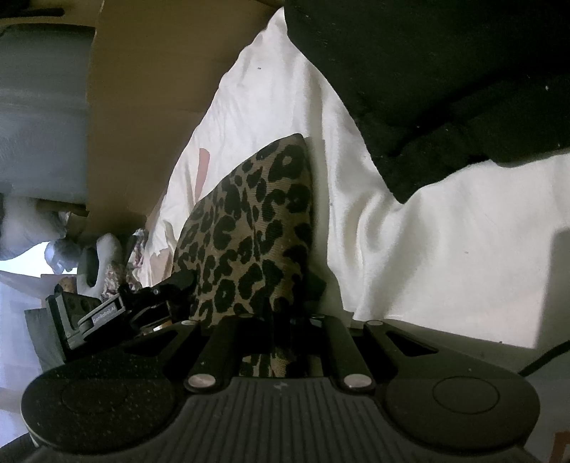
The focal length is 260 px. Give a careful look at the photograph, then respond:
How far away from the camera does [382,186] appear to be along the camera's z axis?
5.10 inches

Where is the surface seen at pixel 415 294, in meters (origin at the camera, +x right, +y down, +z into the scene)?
(0.060, 0.024, 0.106)

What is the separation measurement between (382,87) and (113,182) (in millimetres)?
635

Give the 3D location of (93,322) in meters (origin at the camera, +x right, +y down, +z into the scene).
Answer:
(-0.183, 0.081, 0.204)

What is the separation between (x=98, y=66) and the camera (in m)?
0.240

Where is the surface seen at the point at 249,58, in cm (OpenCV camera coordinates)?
(-3.4, -20.1, 24.5)

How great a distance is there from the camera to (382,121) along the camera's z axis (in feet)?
0.371

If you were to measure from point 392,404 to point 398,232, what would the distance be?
0.276 ft

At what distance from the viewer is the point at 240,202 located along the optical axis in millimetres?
186

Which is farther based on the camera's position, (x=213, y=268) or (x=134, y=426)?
(x=213, y=268)

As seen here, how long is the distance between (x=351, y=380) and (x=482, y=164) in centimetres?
9.5

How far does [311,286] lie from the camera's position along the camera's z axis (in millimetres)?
149

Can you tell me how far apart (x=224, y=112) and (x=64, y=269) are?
0.936m

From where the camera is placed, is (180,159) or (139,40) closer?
(139,40)

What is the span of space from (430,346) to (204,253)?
195mm

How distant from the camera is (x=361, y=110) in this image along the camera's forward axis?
0.125 metres

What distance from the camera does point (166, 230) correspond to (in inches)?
15.86

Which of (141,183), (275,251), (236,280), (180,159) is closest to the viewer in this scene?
(275,251)

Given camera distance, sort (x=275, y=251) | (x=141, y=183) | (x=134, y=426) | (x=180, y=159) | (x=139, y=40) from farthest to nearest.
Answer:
(x=141, y=183) → (x=180, y=159) → (x=139, y=40) → (x=275, y=251) → (x=134, y=426)

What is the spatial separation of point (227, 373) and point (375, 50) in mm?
138

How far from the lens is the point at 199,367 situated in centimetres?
6.0

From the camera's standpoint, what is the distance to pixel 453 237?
0.308 ft
